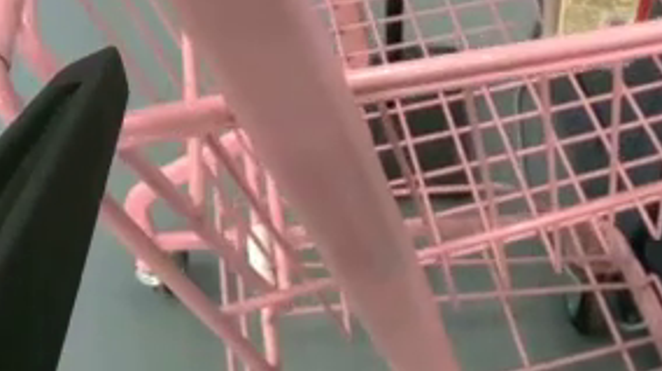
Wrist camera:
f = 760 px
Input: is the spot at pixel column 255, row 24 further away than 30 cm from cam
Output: no
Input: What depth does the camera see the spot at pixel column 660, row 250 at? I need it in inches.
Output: 34 in
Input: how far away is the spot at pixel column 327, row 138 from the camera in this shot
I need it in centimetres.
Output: 20 cm
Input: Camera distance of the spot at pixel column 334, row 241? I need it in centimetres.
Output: 24 cm
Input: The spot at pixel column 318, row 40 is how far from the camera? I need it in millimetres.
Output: 174 mm
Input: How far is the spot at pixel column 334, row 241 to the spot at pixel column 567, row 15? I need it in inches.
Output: 9 in
